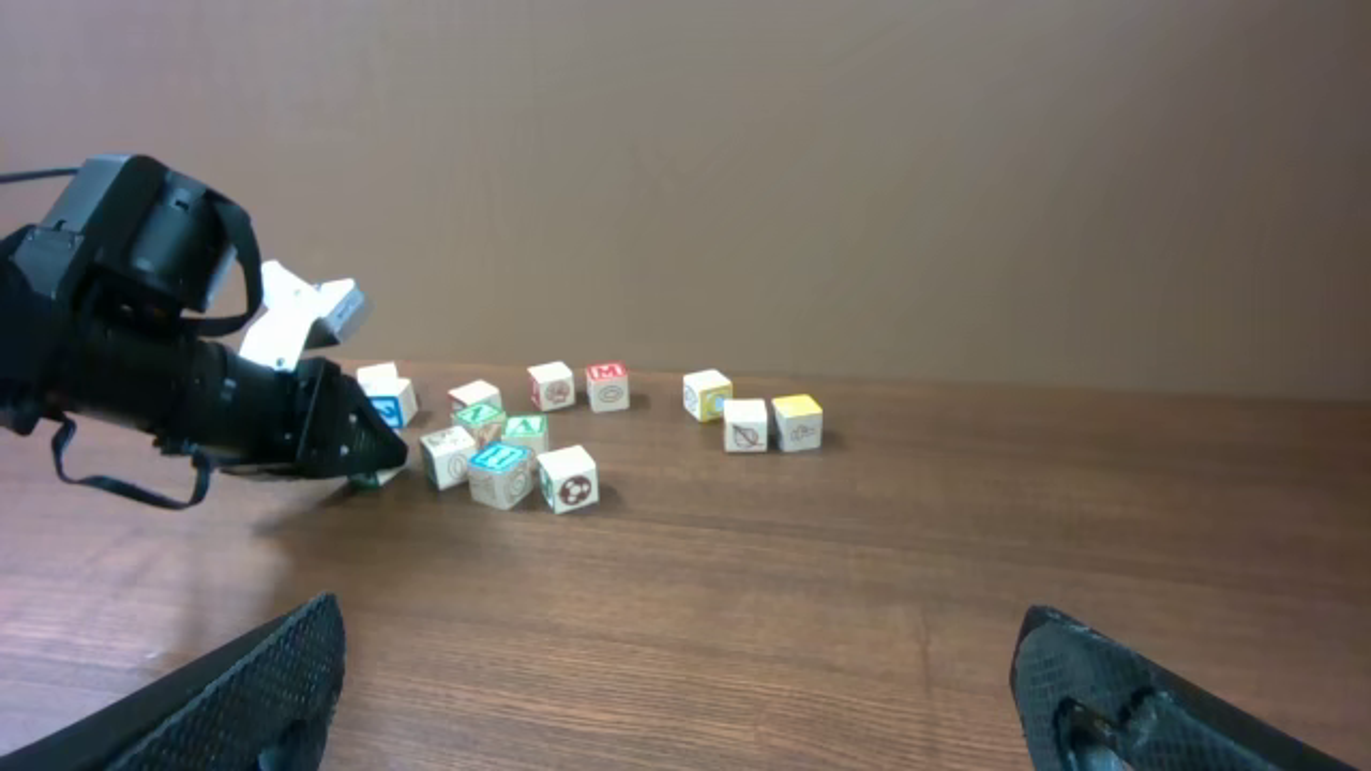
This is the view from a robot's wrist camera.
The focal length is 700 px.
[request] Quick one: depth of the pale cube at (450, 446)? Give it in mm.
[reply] 468 mm
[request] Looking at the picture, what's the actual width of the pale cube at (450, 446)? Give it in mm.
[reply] 37 mm
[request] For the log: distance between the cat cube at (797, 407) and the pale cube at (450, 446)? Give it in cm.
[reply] 24 cm
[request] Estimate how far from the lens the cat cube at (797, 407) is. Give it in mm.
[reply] 508 mm
